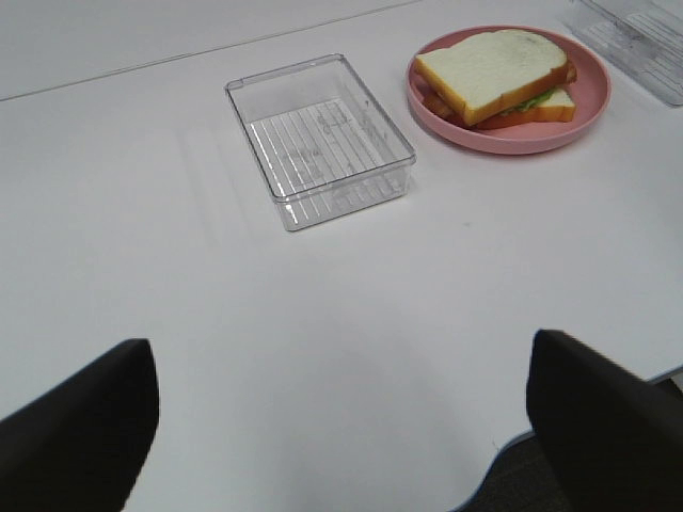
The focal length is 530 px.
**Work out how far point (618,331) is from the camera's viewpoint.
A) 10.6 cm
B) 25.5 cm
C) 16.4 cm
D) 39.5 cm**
D

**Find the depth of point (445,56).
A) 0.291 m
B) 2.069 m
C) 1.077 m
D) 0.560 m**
D

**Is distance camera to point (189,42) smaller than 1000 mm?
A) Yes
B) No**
A

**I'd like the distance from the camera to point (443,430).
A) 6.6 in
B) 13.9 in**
B

